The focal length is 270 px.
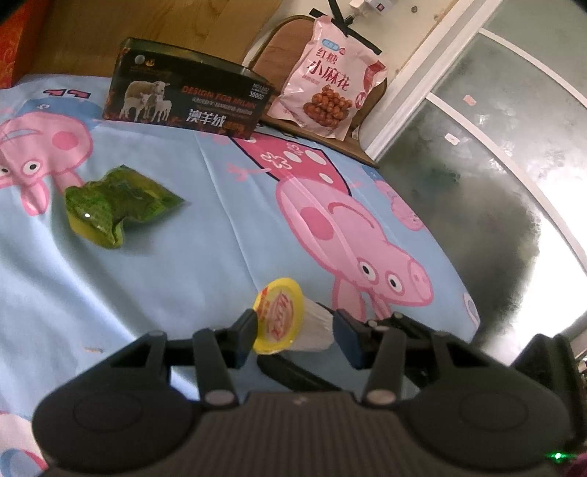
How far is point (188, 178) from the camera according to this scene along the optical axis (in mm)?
225

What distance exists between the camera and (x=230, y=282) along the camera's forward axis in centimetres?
18.1

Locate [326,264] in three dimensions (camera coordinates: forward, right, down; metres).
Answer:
(0.251, 0.024, 0.011)

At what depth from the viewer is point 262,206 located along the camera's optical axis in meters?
0.26

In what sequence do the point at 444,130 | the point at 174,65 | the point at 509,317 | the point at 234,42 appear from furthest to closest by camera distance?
1. the point at 444,130
2. the point at 509,317
3. the point at 234,42
4. the point at 174,65

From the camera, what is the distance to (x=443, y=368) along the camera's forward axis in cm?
6.7

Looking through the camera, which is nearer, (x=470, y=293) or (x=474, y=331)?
(x=474, y=331)

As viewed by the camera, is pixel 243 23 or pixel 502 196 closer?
pixel 243 23

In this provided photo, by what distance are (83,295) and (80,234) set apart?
0.130 feet

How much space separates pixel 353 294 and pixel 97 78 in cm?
48.2

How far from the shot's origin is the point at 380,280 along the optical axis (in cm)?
28.9

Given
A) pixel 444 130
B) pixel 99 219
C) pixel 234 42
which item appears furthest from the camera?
pixel 444 130

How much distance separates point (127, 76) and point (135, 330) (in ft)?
0.82

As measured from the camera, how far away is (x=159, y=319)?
13.5cm

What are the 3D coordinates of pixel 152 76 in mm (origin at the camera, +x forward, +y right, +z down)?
(211, -154, -184)

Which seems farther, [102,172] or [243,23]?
[243,23]

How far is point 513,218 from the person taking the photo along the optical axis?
0.46 meters

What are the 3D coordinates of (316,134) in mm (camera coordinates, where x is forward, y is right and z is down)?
(512, 32, -237)

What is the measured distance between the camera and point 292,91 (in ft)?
1.50

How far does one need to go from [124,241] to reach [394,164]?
0.68 metres

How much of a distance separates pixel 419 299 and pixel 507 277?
350mm

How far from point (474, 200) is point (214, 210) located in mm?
571

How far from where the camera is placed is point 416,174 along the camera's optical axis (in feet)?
2.08
